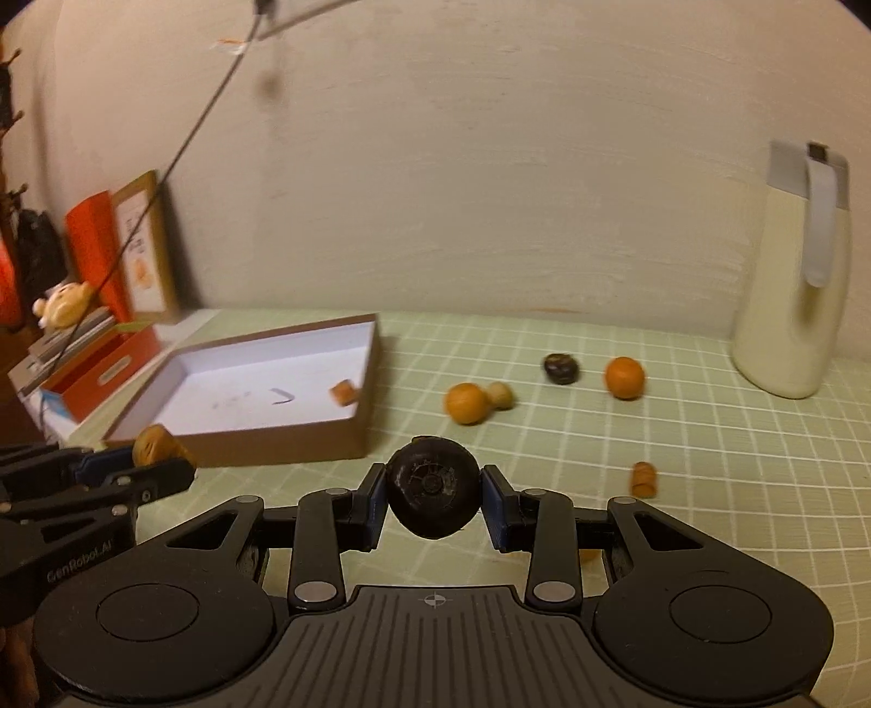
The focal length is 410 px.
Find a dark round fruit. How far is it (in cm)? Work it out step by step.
Position in the image: (434, 477)
Opposite edges: (433, 436), (433, 538)
Size in pixels = 538 - 436 = 102 px
Actual size ≈ 3.6 cm
Distance from the camera = focal length × actual size / size in pixels = 410 × 3.6 / 102 = 14.5 cm
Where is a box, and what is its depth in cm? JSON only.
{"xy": [252, 399], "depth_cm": 47.1}
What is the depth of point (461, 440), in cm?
37.1
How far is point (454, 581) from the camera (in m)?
0.253
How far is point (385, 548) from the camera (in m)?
0.281
